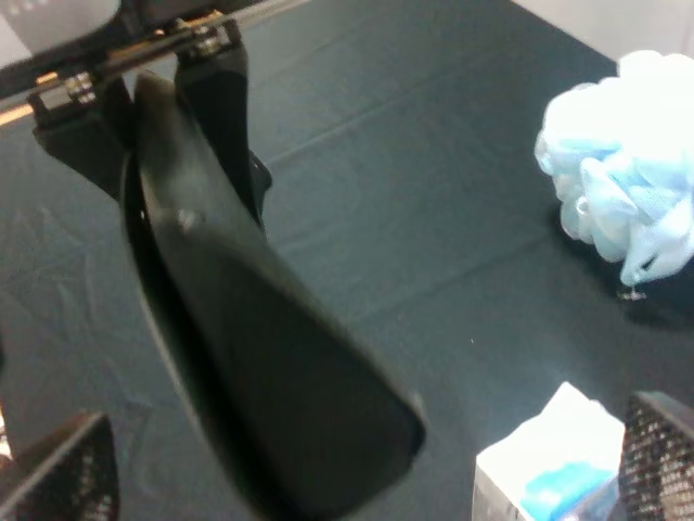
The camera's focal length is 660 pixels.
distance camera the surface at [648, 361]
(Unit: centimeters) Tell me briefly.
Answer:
It's about 43.7 centimetres away.
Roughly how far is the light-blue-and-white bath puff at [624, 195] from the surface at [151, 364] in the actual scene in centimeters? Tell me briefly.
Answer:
About 33.7 centimetres.
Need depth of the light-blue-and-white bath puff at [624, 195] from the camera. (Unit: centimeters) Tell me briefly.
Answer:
The camera is 41.8 centimetres from the light-blue-and-white bath puff at [624, 195].
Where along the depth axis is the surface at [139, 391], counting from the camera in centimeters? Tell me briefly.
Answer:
Depth: 45.9 centimetres.
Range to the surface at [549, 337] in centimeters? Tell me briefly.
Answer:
Looks like 45.4 centimetres.
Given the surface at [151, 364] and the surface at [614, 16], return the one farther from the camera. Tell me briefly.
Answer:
That would be the surface at [614, 16].
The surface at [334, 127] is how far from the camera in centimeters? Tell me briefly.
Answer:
Somewhere near 60.9 centimetres.
